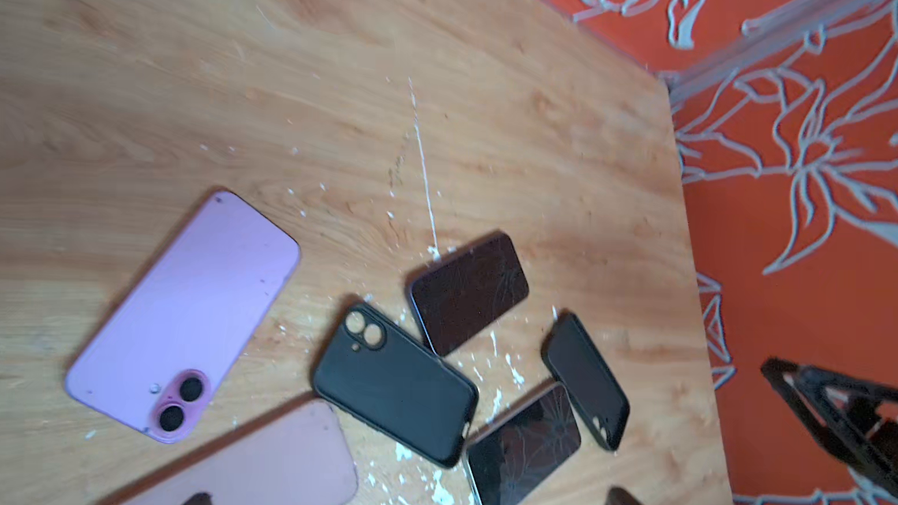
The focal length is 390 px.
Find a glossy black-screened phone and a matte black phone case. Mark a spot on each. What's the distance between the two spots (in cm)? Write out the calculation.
Glossy black-screened phone: at (472, 289), depth ≈ 37.3 cm
Matte black phone case: at (391, 385), depth ≈ 31.7 cm
Gap in the image plane ≈ 10.5 cm
Depth gap = 37.3 − 31.7 = 5.6 cm
Straight-line distance = √(gap in the image plane² + depth gap²) = √(10.5² + 5.6²) = 11.9 cm
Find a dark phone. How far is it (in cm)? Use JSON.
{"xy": [573, 358], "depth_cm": 44.2}
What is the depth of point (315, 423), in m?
0.272
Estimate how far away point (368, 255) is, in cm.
32.9
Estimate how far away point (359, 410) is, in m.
0.300
